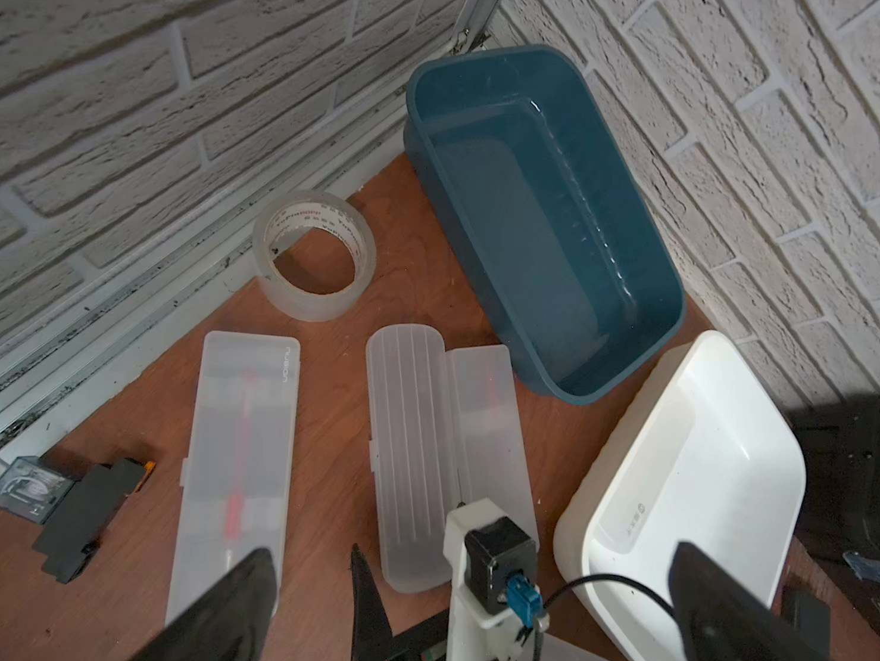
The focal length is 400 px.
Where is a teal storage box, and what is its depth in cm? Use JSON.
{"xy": [533, 220], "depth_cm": 50.0}
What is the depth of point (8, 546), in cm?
25.9
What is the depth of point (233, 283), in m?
0.351
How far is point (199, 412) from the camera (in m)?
0.300
